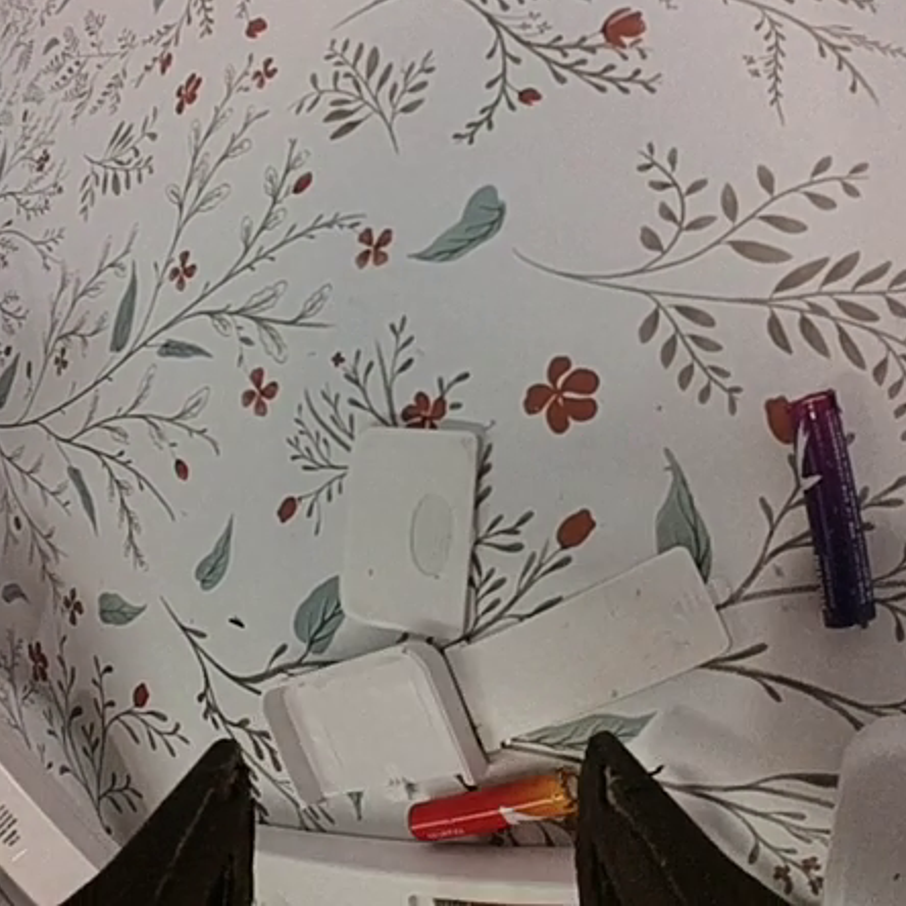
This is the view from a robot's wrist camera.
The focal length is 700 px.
Should a rope on the purple-blue battery at (819, 431) be pulled rightwards to centre it in the frame?
no
Which is horizontally closer to the image's right edge, the purple-blue battery at (819, 431) or the orange battery at (537, 798)?
the purple-blue battery
